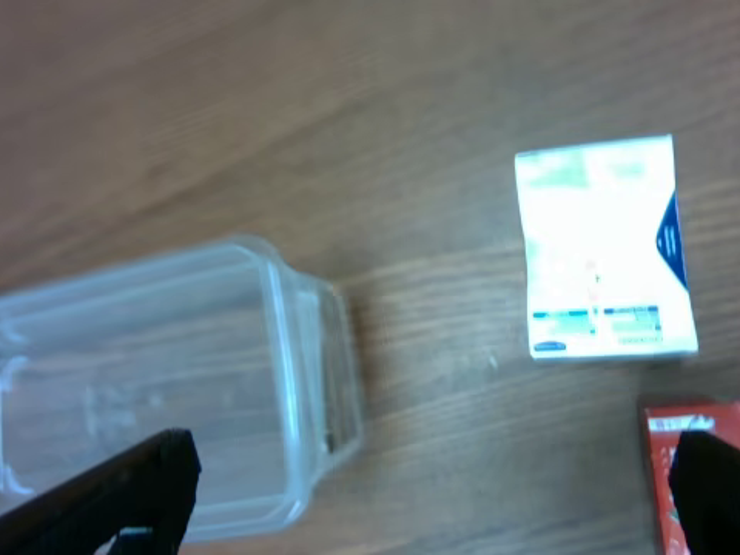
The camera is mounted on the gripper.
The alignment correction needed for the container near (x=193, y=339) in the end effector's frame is 0.166 metres to the left and 0.116 metres down.
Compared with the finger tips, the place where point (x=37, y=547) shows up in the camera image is lower.
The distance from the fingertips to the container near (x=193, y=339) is 0.305 metres.
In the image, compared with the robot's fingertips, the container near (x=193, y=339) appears higher.
